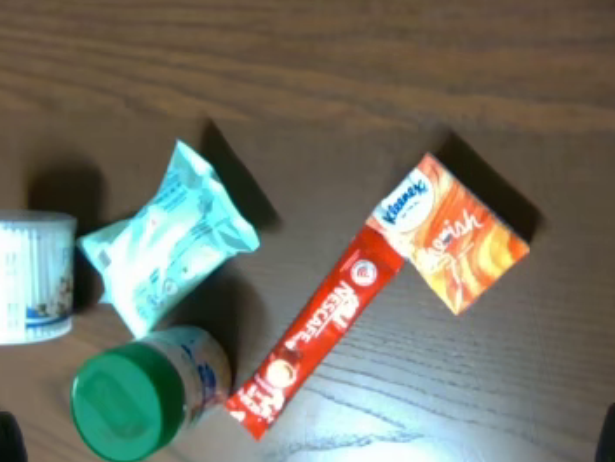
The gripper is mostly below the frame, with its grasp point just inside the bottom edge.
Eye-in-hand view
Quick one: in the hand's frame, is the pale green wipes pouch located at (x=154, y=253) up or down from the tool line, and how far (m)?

0.082 meters down

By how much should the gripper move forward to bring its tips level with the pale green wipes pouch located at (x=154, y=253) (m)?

0.260 meters

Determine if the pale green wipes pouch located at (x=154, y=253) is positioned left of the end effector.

Yes

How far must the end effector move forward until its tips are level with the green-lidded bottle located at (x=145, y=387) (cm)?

17.9 centimeters

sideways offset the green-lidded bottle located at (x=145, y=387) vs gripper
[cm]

8.7 centimeters left

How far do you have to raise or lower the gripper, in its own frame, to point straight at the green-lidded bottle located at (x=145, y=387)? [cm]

12.6 centimeters down

